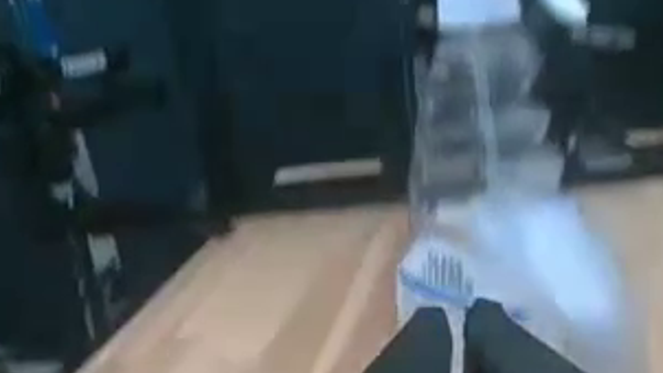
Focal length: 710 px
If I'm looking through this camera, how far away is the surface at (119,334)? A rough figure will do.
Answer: ~57 centimetres.
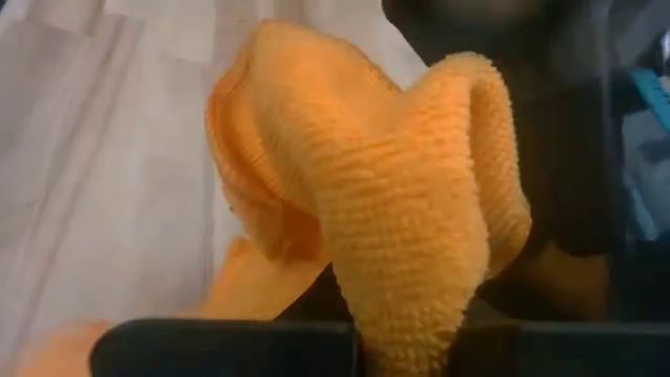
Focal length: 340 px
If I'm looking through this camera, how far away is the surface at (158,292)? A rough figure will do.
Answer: ~16 centimetres.
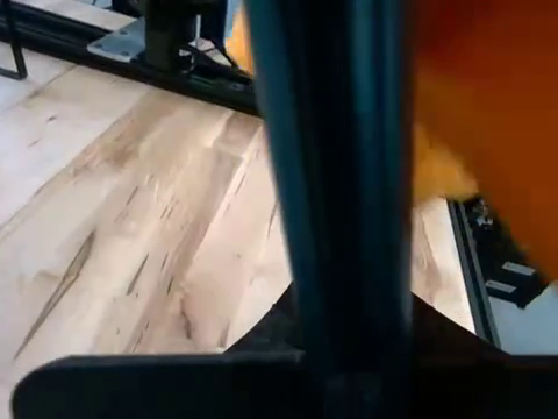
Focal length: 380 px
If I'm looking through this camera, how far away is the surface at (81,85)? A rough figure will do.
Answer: ~44 centimetres.
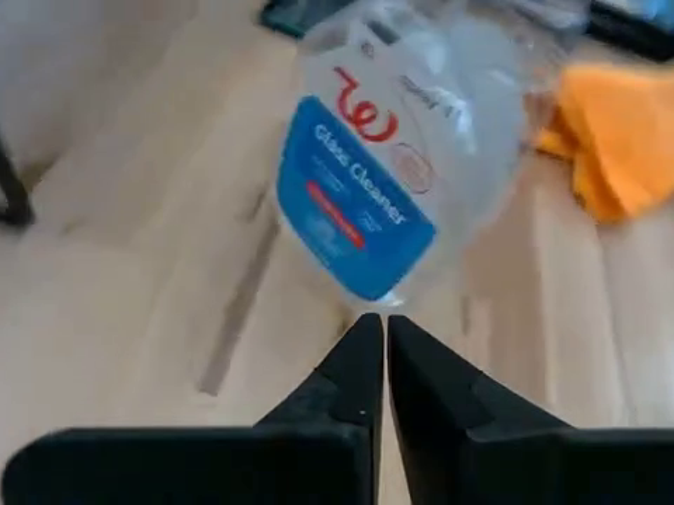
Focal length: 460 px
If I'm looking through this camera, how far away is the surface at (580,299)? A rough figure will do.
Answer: ~30 centimetres.
